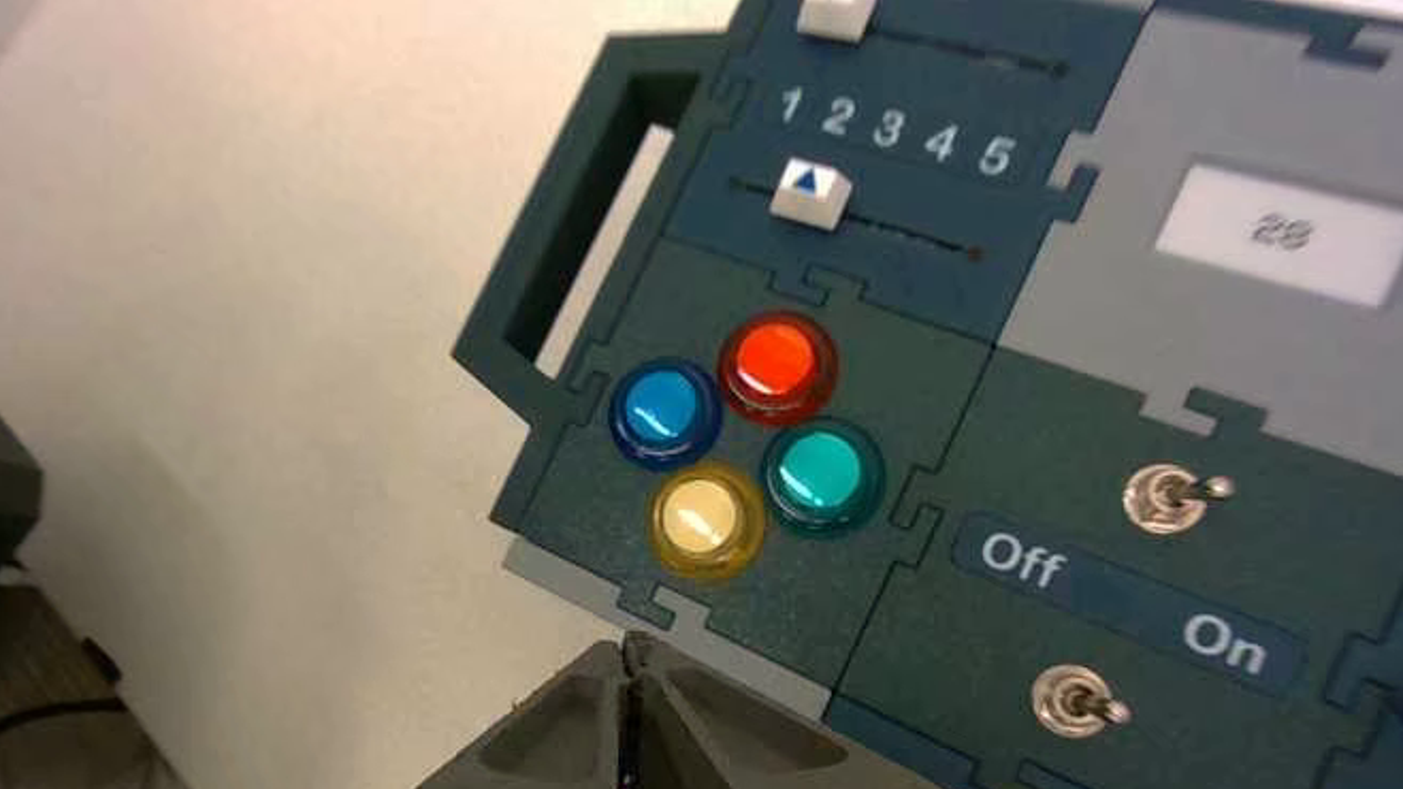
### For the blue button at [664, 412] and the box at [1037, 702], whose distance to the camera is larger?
blue button

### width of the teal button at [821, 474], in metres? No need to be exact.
0.03

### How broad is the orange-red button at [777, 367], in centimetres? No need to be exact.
3

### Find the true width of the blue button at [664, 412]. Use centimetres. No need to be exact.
3

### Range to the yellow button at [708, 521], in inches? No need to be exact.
9

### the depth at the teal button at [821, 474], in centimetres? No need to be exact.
23

